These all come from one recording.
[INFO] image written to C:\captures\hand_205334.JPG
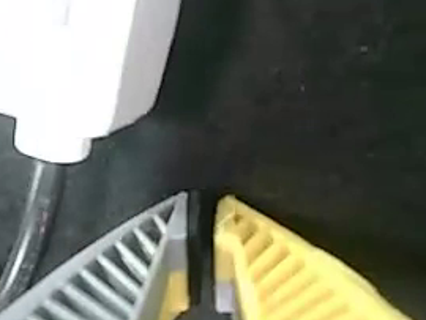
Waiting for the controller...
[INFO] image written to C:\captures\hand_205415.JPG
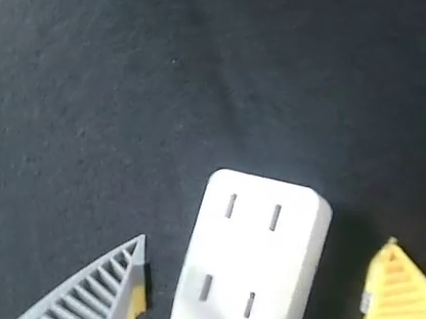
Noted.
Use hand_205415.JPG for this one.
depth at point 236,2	16.4 cm
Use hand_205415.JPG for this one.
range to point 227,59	16.3 cm
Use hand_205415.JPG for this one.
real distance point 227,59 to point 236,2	2.0 cm
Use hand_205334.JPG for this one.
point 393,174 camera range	12.2 cm
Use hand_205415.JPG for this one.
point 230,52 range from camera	16.3 cm
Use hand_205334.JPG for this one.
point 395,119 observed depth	11.8 cm
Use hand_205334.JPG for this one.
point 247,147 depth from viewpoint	12.7 cm
